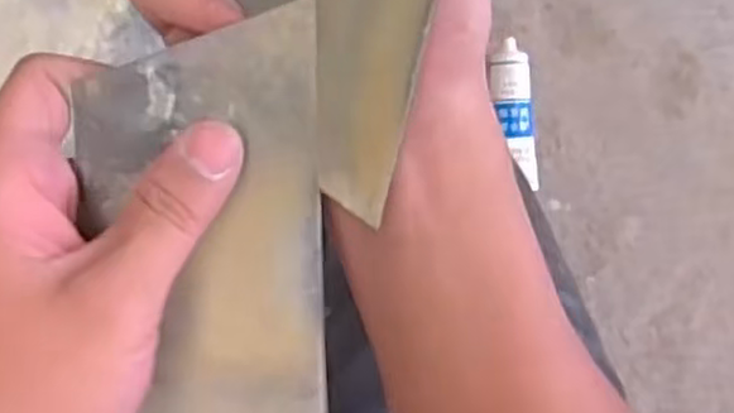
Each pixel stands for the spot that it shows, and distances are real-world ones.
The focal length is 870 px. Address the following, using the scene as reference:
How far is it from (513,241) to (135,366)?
145 millimetres

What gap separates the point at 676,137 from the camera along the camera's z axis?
0.97 m

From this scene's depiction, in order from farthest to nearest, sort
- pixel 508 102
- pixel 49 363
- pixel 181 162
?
pixel 508 102 → pixel 181 162 → pixel 49 363

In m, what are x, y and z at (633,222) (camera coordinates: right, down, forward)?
(0.280, 0.018, 0.947)

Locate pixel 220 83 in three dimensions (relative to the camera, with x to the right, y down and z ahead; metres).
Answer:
(-0.045, -0.037, 0.264)

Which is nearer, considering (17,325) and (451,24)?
(17,325)

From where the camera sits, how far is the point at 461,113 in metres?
0.28

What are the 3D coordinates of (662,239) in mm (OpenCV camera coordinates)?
(313, 35, 956)

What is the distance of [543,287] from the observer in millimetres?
330

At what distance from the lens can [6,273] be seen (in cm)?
22.2

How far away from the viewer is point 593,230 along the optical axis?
3.055ft

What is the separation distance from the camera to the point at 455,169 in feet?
0.95

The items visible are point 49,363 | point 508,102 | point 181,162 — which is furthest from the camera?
point 508,102

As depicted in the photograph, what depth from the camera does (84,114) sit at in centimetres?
26.0

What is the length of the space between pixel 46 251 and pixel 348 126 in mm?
95

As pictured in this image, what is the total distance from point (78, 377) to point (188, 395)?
56 millimetres

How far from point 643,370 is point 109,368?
0.81 meters

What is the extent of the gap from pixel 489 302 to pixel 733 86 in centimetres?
78.3

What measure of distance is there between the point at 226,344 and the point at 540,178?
680 millimetres

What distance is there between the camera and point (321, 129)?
10.51 inches

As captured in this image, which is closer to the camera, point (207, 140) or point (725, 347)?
point (207, 140)

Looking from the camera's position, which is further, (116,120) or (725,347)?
(725,347)

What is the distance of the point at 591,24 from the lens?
94.0cm
